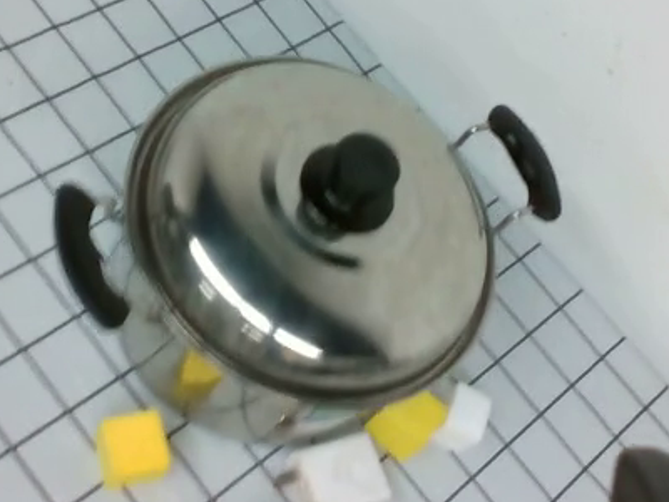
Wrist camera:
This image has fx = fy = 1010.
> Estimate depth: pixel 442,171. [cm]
58.2 cm
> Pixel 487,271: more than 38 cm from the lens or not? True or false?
True
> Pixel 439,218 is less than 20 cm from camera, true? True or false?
False
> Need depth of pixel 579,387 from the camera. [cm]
75.5 cm
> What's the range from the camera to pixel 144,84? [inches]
28.6 in
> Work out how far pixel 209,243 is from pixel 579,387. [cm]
36.0 cm
